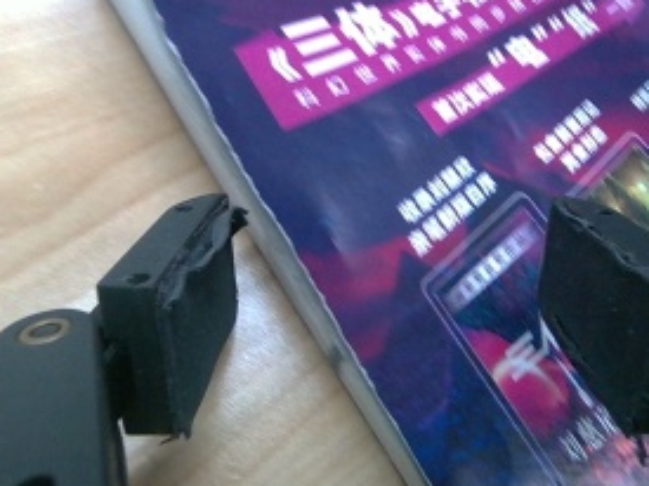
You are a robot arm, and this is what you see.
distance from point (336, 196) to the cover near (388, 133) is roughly 2.4 centimeters
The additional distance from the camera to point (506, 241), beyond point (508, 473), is 2.3 centimeters.
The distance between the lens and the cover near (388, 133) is 11.9 centimeters.
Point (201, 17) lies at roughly 11.7 centimeters from the camera.
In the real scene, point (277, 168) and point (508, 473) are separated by 7.2 centimeters, point to point.
